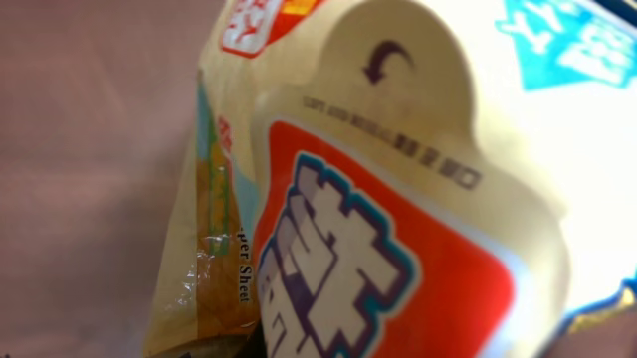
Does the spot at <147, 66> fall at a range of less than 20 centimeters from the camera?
no
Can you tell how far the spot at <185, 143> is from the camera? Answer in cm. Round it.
37 centimeters
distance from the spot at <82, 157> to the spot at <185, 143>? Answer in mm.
103 millimeters
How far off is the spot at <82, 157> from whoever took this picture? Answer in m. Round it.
0.34 meters
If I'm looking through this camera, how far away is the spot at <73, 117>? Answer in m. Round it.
0.34 meters
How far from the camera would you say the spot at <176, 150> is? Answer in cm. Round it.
37 centimeters
